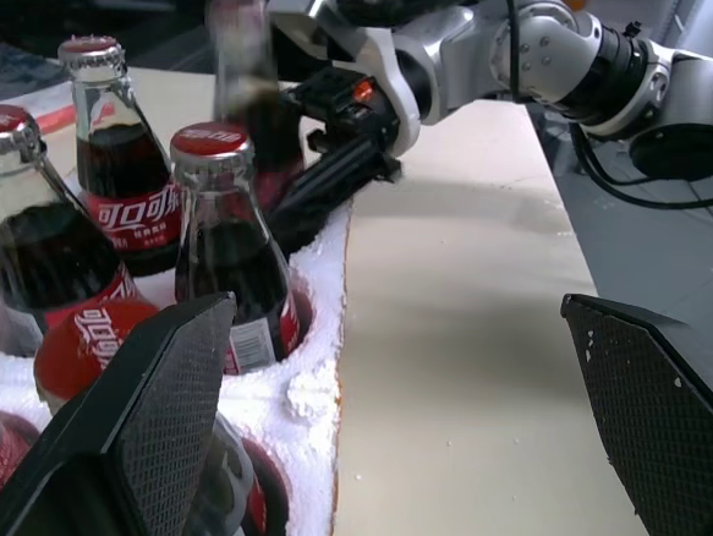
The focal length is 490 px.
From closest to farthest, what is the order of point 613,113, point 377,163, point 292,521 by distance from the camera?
point 292,521
point 377,163
point 613,113

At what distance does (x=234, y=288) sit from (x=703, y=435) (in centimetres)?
16.3

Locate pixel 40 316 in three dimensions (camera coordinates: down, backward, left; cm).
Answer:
(2.0, -19.8, 13.2)

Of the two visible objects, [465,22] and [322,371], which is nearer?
[322,371]

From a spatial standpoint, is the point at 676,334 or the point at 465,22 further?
the point at 465,22

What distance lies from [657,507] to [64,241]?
21.2cm

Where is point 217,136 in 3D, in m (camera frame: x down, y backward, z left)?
(-0.048, -0.176, 0.051)

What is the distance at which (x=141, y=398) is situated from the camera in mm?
61

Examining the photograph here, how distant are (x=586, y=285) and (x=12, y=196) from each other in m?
0.384

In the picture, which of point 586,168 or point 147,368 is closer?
point 147,368

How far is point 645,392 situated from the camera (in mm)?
74

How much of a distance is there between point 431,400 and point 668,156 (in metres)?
0.240

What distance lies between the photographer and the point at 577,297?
9.9 cm

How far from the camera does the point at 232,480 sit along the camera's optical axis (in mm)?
142

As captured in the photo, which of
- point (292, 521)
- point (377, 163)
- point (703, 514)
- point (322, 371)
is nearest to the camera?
point (703, 514)

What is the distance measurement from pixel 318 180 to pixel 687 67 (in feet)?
0.889

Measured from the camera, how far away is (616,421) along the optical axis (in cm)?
8.2

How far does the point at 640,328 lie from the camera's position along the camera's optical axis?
7.6cm

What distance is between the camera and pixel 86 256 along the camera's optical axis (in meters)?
0.204

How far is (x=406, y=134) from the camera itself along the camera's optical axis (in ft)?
0.901

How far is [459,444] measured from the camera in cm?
28.1

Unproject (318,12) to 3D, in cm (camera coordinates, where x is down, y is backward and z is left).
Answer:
(-13.2, -24.9, 2.0)
